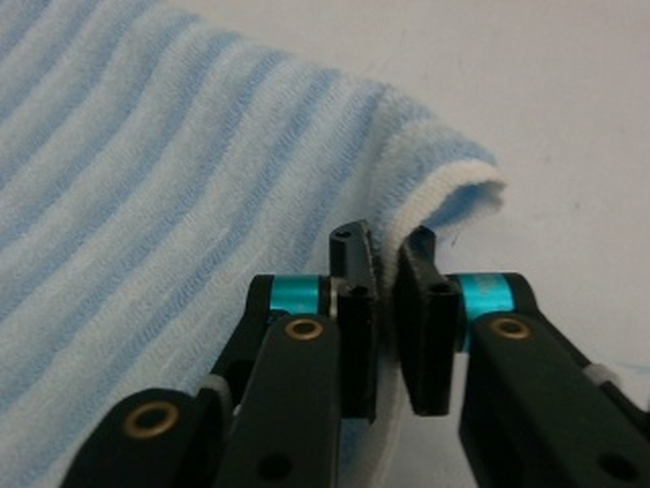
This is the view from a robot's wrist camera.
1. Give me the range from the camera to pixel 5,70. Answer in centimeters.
Maybe 16.9 centimeters.
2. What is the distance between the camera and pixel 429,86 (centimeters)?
The camera is 16.1 centimeters from pixel 429,86.
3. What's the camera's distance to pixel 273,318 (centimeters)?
8.0 centimeters or so.
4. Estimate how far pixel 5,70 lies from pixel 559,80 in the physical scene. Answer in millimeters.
208 millimeters
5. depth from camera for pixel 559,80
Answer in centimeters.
Roughly 16.0 centimeters.
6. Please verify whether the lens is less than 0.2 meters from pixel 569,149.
Yes
